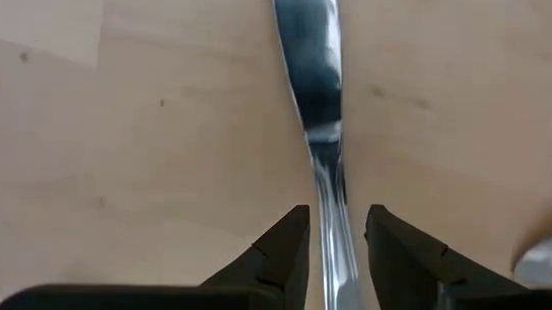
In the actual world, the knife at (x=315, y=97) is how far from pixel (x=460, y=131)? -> 2.2 in
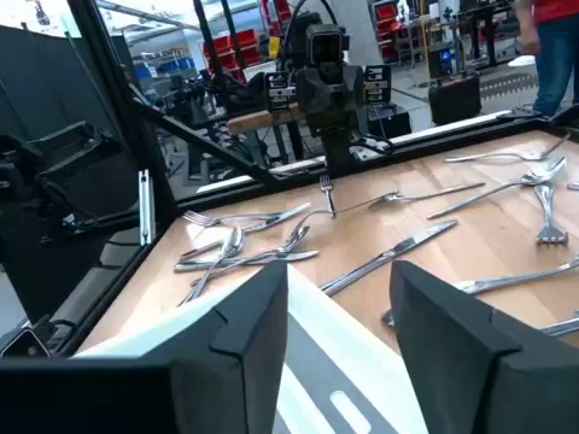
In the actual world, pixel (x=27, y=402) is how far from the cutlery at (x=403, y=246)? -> 17.1 in
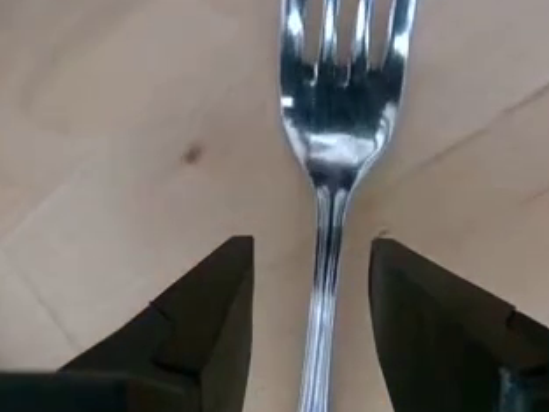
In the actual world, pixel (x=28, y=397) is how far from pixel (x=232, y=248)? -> 2.6 in
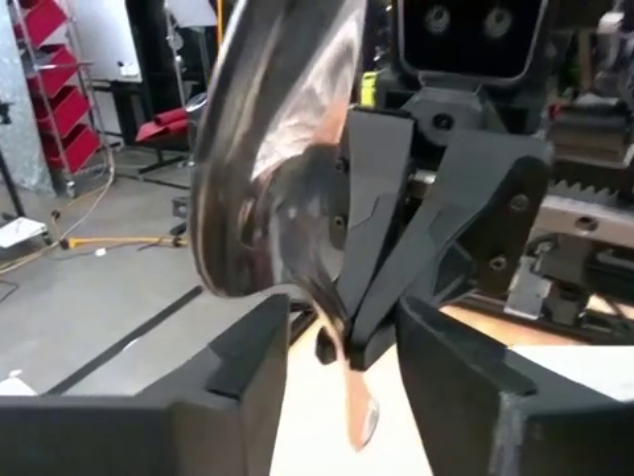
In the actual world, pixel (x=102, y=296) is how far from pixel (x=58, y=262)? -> 27.6 in
